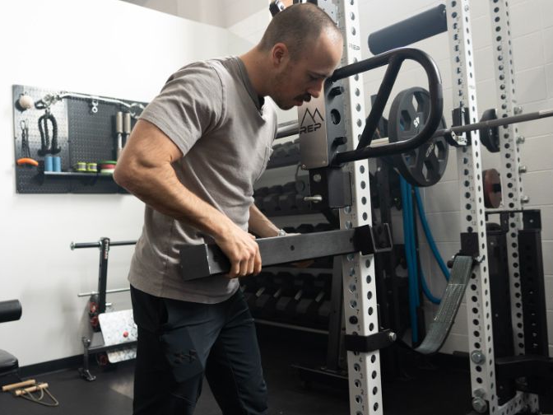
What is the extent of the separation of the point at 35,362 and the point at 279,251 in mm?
2937

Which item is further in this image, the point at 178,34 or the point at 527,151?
the point at 178,34

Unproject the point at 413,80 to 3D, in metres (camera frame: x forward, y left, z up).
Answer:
(3.32, -0.95, 0.88)

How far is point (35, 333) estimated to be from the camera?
3.26 metres

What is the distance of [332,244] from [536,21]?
2360 millimetres

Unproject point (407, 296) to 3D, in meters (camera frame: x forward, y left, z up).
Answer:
(3.11, -0.85, -0.57)

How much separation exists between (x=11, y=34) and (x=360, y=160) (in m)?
3.11

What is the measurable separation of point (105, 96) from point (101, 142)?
1.22 ft

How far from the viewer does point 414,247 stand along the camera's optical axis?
10.0 feet

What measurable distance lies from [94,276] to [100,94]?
1.46 metres

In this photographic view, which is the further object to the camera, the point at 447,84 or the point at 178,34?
the point at 178,34

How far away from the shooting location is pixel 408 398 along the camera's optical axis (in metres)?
2.56

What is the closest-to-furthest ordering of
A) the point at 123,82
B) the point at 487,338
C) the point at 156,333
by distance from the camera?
the point at 156,333
the point at 487,338
the point at 123,82

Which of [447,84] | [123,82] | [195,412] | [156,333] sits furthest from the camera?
[123,82]

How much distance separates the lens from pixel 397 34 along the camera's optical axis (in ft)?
7.79

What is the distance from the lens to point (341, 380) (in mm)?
2618

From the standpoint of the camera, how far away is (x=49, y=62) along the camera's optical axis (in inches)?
136

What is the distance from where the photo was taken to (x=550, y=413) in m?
2.31

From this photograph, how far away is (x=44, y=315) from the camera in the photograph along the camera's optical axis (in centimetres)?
332

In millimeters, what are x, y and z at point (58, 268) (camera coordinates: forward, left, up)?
(3408, 1623, -449)

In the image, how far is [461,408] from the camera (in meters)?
2.40

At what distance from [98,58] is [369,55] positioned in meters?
2.15

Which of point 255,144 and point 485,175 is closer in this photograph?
point 255,144
